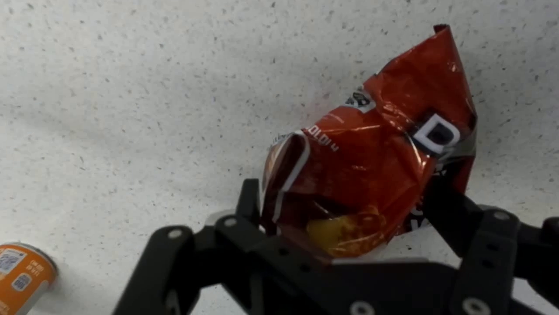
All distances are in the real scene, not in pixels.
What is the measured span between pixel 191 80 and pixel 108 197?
0.119 meters

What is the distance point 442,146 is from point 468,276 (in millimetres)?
60

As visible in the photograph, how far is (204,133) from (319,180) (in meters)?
0.099

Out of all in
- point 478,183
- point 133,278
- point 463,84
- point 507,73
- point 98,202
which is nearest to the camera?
point 133,278

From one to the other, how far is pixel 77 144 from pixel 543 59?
0.928ft

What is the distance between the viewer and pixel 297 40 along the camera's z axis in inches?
6.76

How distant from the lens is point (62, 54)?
0.189 m

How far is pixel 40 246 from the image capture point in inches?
10.84

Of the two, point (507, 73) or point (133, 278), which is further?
point (507, 73)

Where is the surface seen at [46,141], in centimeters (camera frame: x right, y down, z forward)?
(-16.2, -1.2, 22.1)

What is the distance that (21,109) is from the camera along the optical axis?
0.211 m

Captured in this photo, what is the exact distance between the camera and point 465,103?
0.423 ft

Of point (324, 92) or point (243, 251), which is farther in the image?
point (324, 92)

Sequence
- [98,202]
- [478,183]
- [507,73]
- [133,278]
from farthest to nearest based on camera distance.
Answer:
[98,202], [478,183], [507,73], [133,278]

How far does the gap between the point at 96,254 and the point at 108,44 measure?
184mm

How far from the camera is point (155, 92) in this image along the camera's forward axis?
19.5 cm

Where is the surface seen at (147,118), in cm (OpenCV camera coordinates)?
(-8.5, -2.5, 20.4)

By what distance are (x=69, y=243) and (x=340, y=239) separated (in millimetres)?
246

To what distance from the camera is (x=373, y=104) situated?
5.29 inches

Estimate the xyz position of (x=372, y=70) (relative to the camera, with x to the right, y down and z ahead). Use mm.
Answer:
(50, -48, 176)

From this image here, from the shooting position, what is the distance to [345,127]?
0.430 feet

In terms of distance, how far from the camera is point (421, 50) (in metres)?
0.130

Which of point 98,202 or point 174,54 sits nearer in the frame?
point 174,54
